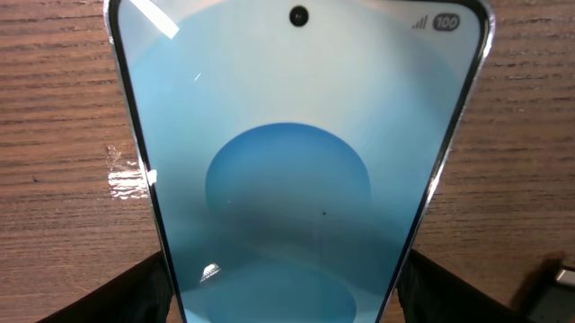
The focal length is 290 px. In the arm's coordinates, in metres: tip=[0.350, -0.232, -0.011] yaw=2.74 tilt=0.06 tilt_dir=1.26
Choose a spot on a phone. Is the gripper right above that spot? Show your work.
Phone: pixel (287, 161)
Spot straight below the gripper: (284, 265)
Error right in the image ≈ 0.000 m
Error up in the image ≈ 0.043 m
Image right, in the arm's axes = (cos(yaw), sin(yaw)) = (cos(2.74), sin(2.74)) = (-0.920, 0.391)
Image up, in the arm's axes = (-sin(yaw), cos(yaw)) = (-0.391, -0.920)
Move = error right × image right + error up × image up = 0.000 × (-0.920, 0.391) + 0.043 × (-0.391, -0.920) = (-0.017, -0.040) m
Goal = tip + move = (0.350, -0.232) + (-0.017, -0.040) = (0.333, -0.272) m
Distance to move = √((-0.017)² + (-0.040)²) = 0.043 m
Lined up (within 0.02 m)? 0.043 ≥ 0.02, so no
